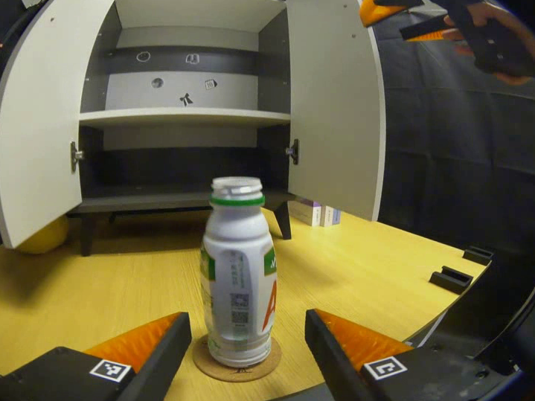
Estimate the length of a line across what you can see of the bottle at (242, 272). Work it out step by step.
Real span ≈ 5.7 cm
Opposite edges: (202, 272), (276, 272)
Span in the image = 276 − 202 = 74 px
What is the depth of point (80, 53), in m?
0.28
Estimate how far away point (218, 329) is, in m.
0.18
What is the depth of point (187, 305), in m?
0.33
